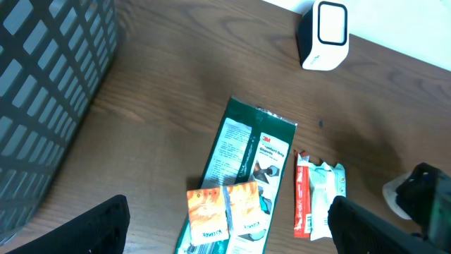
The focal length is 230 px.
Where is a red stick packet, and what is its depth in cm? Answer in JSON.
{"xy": [303, 215], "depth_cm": 39.7}
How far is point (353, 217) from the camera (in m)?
0.078
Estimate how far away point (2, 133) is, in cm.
17.9
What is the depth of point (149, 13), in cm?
44.4
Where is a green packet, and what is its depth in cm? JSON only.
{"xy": [251, 147], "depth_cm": 41.0}
